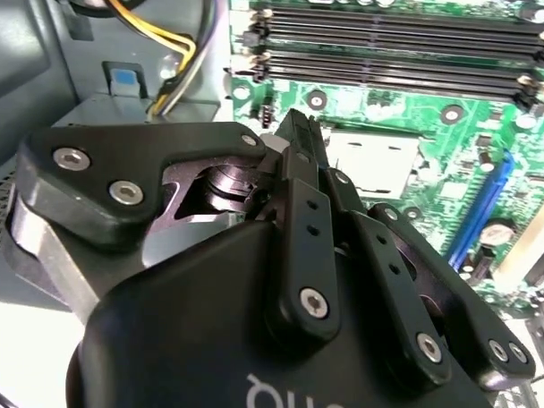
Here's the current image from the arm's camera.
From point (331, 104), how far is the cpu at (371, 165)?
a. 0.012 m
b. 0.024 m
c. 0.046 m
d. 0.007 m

c

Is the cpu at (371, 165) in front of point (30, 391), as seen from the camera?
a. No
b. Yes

a

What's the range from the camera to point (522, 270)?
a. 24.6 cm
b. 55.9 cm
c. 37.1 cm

a

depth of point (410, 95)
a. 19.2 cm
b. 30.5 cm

a

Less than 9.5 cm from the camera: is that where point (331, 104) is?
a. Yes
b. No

b

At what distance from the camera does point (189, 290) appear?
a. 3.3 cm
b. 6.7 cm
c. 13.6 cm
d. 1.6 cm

b

